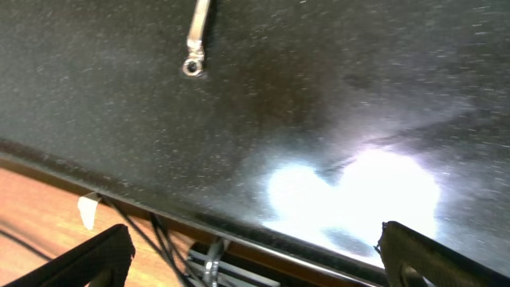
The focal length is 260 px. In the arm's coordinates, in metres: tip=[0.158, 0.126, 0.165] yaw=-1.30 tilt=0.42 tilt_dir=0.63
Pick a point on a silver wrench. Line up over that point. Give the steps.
Silver wrench: pixel (194, 63)
Going straight down, the gripper lands at: (284, 170)
Offset right in the picture ≈ -0.091 m
Offset up in the picture ≈ 0.102 m
Picture right, in the arm's axes = (cos(yaw), sin(yaw)) = (cos(-1.30), sin(-1.30)) = (0.267, -0.964)
Picture up, in the arm's axes = (-sin(yaw), cos(yaw)) = (0.964, 0.267)
Move = offset right × picture right + offset up × picture up = -0.091 × (0.267, -0.964) + 0.102 × (0.964, 0.267) = (0.074, 0.115) m
Goal = tip + move = (0.158, 0.126) + (0.074, 0.115) = (0.232, 0.241) m
Distance to move = √(0.074² + 0.115²) = 0.137 m
Lined up before the move (within 0.02 m)? 0.137 ≥ 0.02, so no
